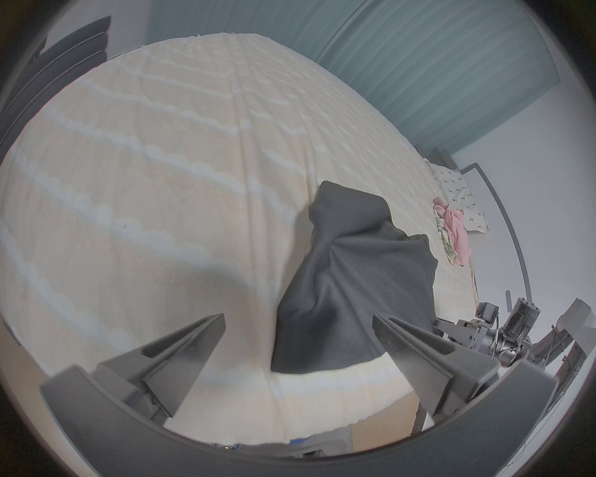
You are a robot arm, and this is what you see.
<question>The spot at (223, 221) is it farther from camera than the spot at (285, 135)? Yes or no?</question>
<answer>no</answer>
<question>Where along the depth axis is the spot at (259, 98), counting from the camera?</question>
<answer>21.8 cm</answer>
<question>Seen from the camera, which is farther off, the spot at (296, 290) or the spot at (341, 174)?</question>
<answer>the spot at (341, 174)</answer>
